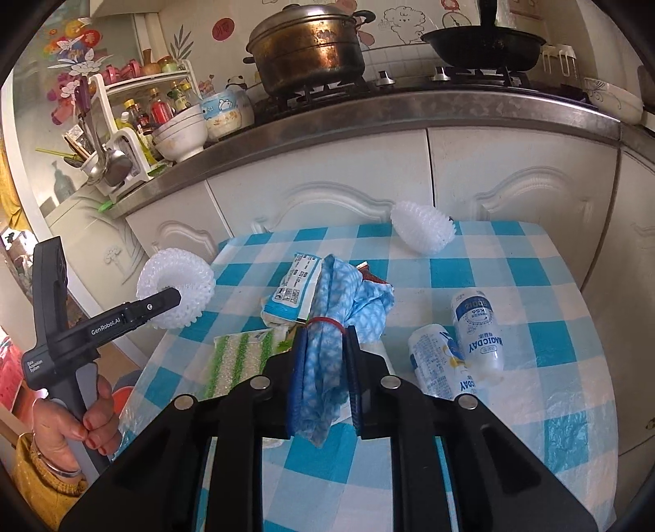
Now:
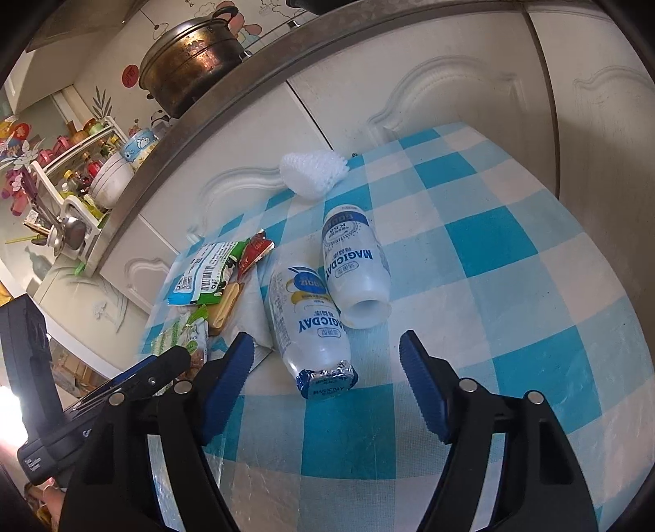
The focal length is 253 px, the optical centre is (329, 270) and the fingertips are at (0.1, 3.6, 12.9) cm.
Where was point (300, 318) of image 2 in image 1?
[460, 380]
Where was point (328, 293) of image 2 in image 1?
[464, 359]
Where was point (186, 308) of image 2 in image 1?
[284, 322]
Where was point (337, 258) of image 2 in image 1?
[482, 338]
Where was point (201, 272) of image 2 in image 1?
[310, 290]
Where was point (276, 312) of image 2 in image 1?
[434, 369]
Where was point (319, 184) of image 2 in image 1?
[434, 245]
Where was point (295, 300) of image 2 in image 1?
[454, 364]
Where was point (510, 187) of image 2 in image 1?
[570, 307]
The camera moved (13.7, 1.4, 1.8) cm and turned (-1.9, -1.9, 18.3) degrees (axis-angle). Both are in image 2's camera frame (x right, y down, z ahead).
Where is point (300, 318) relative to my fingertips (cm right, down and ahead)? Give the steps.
Match in image 1: (460, 380)
Lens distortion: too large to triangulate
Depth ≈ 13.7 cm
Right of the camera = (x - centre x) × depth / focal length = (300 - 329) × 13.7 / 253 = -1.6 cm
Down from the camera = (y - centre y) × depth / focal length = (318 - 270) × 13.7 / 253 = 2.6 cm
Offset = (right, down, depth) - fingertips = (-1.6, 2.6, 13.7) - (0.1, 3.6, 12.9) = (-1.7, -1.0, 0.8) cm
Between the fingers? maybe
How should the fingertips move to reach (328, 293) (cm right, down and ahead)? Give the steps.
Match in image 1: (464, 359)
Lens distortion: too large to triangulate
Depth ≈ 16.0 cm
Right of the camera = (x - centre x) × depth / focal length = (328 - 329) × 16.0 / 253 = -0.1 cm
Down from the camera = (y - centre y) × depth / focal length = (293 - 270) × 16.0 / 253 = 1.5 cm
Offset = (right, down, depth) - fingertips = (-0.1, 1.5, 16.0) - (0.1, 3.6, 12.9) = (-0.2, -2.1, 3.1) cm
Between the fingers? no
